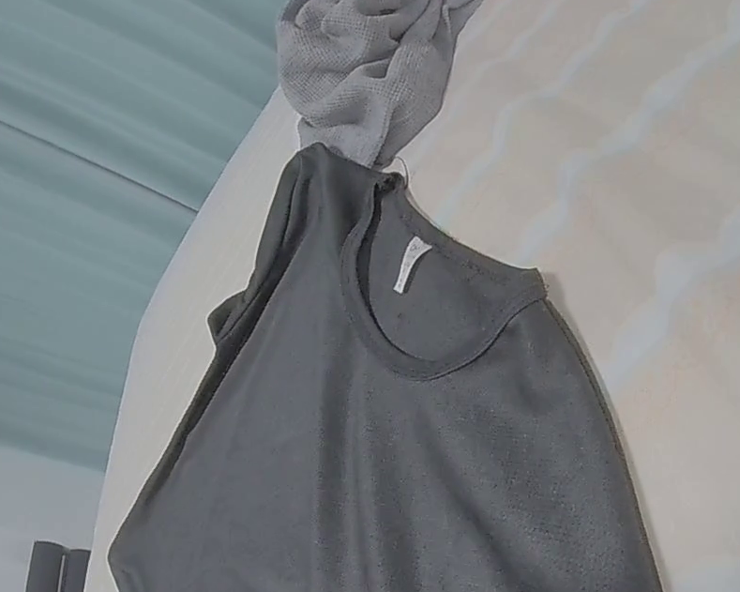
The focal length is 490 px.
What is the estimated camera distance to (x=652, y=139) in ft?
0.59

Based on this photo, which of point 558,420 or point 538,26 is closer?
point 558,420

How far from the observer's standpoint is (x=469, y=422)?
0.601 feet

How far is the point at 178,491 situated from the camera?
470 millimetres

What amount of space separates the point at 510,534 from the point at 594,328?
0.08 metres

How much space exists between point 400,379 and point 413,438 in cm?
3.5

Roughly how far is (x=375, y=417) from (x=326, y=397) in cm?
5.7

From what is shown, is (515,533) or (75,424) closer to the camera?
(515,533)

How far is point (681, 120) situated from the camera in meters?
0.17

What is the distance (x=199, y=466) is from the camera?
1.433 ft

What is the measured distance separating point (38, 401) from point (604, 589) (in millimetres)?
2604

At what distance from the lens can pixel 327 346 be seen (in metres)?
0.30

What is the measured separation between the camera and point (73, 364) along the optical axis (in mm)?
2021

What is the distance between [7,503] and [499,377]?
274.5 centimetres

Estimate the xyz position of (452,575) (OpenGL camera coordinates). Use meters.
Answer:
(0.028, -0.098, -0.151)

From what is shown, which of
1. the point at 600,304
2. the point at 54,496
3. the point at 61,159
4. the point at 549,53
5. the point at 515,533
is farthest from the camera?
the point at 54,496

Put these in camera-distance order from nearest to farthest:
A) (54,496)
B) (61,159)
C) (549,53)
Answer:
(549,53)
(61,159)
(54,496)

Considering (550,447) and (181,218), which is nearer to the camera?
(550,447)

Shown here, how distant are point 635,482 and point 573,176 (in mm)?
137

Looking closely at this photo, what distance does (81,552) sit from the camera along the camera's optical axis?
1.99 metres

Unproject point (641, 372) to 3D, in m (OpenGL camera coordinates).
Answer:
(0.085, -0.021, -0.138)

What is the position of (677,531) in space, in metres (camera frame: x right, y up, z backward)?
(0.083, -0.060, -0.104)

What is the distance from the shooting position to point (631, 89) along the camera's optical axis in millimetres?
204
